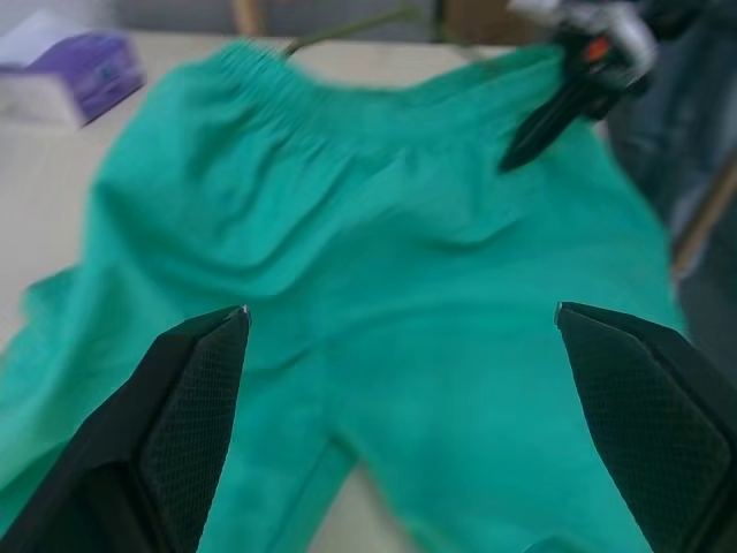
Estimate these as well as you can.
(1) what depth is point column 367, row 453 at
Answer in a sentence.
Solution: The depth is 8.8 inches.
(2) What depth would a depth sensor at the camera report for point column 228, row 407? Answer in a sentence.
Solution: I'd estimate 3.6 inches.
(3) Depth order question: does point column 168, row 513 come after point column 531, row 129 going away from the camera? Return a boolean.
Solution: false
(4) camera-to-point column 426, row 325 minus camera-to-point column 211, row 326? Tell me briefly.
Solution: Something like 7.3 inches.
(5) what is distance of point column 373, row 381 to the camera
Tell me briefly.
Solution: About 10.0 inches from the camera.
